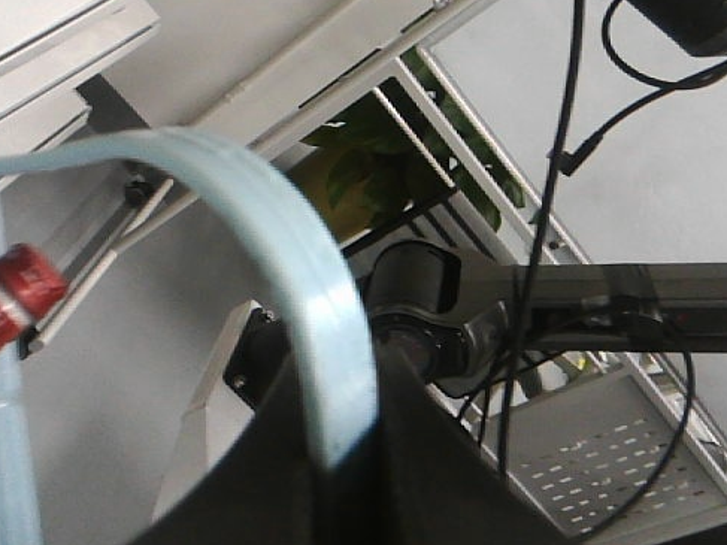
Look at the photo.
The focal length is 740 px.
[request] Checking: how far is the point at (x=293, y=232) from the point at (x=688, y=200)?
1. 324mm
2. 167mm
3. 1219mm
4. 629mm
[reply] 3.
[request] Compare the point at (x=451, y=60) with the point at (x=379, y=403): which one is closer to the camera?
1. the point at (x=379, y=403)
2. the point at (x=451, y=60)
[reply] 1.
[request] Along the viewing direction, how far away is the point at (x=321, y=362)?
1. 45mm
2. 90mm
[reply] 2.
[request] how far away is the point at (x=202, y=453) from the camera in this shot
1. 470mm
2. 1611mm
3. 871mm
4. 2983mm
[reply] 1.
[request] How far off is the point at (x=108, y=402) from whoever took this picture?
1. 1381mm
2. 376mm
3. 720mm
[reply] 1.
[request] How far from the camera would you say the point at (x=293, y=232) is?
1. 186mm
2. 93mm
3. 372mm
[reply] 2.
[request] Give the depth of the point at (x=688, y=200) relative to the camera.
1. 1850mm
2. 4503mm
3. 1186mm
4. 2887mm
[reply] 3.
